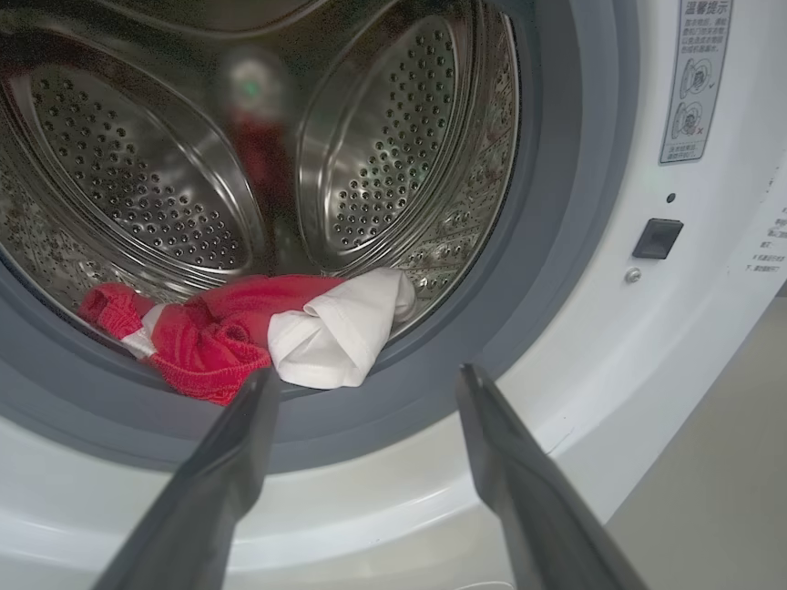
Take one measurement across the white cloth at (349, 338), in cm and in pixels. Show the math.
Physical size ≈ 6.5 cm
Endpoints: (328, 292), (366, 374)
Size in the image = √((366 - 328)² + (374 - 292)²) = 90 px
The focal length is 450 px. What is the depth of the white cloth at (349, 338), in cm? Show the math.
Distance = focal length · physical size / size in the image = 450 · 6.5 / 90 = 32.5 cm
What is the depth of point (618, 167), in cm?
20.9
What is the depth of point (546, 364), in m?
0.284
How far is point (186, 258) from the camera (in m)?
0.564
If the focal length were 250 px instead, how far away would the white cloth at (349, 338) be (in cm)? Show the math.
Distance = focal length · physical size / size in the image = 250 · 6.5 / 90 = 18.1 cm
